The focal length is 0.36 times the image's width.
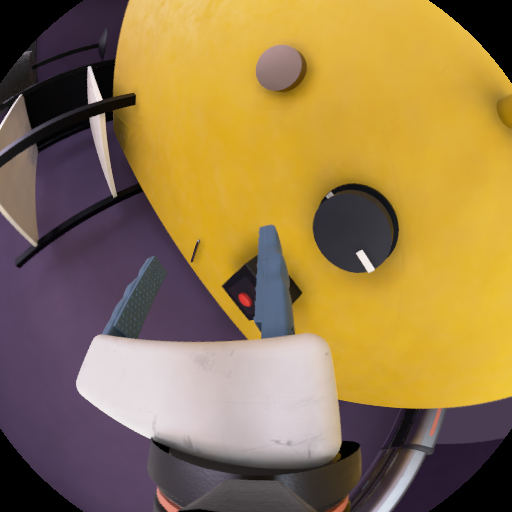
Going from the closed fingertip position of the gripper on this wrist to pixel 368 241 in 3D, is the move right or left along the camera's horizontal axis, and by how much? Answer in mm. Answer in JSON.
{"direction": "right", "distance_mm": 95}

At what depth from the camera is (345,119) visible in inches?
4.69

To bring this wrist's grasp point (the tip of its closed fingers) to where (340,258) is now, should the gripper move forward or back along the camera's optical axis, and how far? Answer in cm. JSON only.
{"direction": "forward", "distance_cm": 3.8}

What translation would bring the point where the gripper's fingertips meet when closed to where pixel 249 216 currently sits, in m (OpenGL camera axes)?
(-0.015, 0.047, -0.140)

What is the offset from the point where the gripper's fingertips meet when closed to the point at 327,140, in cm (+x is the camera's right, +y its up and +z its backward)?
(6.2, 9.6, -0.6)

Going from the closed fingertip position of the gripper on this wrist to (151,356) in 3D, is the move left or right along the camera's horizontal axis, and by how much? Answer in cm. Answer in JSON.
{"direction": "left", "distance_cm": 4.6}

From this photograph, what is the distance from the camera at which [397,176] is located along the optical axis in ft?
0.379

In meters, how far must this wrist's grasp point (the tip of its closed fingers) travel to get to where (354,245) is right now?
0.089

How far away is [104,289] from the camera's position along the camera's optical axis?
0.670 meters

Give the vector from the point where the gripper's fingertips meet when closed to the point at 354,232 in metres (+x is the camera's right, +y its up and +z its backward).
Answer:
(0.084, 0.009, -0.014)

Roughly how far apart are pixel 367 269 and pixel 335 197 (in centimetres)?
7.4

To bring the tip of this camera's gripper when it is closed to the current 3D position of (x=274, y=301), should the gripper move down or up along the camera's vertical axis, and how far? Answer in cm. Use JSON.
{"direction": "down", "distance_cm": 3.1}

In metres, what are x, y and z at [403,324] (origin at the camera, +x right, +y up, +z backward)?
(0.185, -0.086, -0.171)

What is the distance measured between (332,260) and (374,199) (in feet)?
0.252

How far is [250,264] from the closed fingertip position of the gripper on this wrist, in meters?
0.125

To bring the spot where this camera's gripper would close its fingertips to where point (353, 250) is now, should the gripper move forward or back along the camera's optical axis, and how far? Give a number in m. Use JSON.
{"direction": "forward", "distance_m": 0.023}

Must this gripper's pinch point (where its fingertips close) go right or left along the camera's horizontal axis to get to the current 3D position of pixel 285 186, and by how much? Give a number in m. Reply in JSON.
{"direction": "right", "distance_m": 0.030}

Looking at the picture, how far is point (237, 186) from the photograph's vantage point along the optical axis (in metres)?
0.260

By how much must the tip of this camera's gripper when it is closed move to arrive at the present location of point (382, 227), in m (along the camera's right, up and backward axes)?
(0.100, 0.011, 0.008)

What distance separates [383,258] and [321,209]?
0.074 metres
